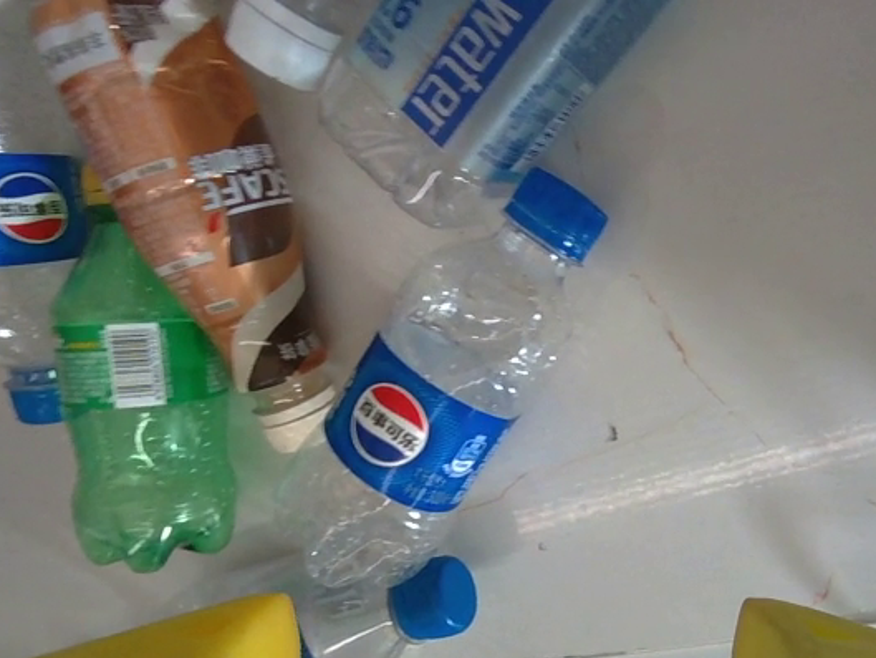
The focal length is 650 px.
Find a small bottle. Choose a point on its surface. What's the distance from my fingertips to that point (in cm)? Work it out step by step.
Where the fingertips would meet: at (517, 630), depth ≈ 9.4 cm
Small bottle: at (472, 335), depth ≈ 19.9 cm
Forward = object depth − fingertip depth = 19.9 − 9.4 = 10.5 cm
Right of the fingertips ≈ -1.2 cm
Down from the fingertips ≈ -5.3 cm
Straight-line distance = √(forward² + right² + down²) = √(10.5² + (-1.2)² + (-5.3)²) = 11.8 cm
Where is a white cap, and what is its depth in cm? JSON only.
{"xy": [267, 33], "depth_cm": 19.5}
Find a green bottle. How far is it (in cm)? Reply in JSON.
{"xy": [141, 373], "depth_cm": 24.1}
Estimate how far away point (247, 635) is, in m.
0.078
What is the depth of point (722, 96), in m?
0.202
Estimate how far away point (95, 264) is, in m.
0.242
